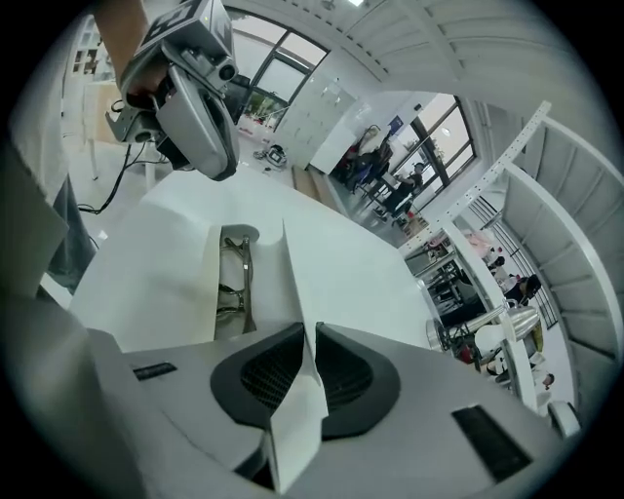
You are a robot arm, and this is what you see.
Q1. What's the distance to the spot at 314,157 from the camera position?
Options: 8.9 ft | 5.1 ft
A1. 8.9 ft

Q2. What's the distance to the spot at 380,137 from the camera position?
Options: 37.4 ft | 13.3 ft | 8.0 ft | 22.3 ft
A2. 8.0 ft

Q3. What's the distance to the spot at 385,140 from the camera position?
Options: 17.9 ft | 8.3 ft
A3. 8.3 ft

